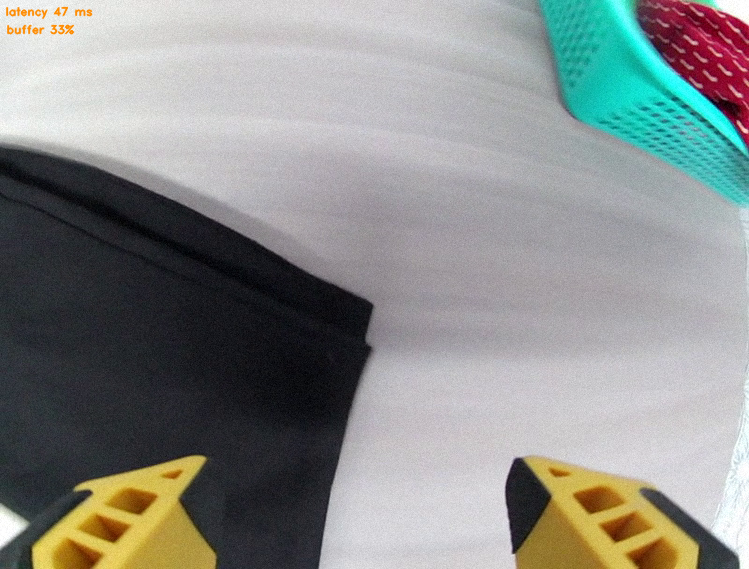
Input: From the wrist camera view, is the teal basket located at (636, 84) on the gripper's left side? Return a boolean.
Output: False
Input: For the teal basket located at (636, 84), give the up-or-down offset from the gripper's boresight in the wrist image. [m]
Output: Up 0.113m
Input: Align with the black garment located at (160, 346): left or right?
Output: Left
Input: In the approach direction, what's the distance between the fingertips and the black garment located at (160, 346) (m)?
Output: 0.076m
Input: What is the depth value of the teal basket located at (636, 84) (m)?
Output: 0.144m
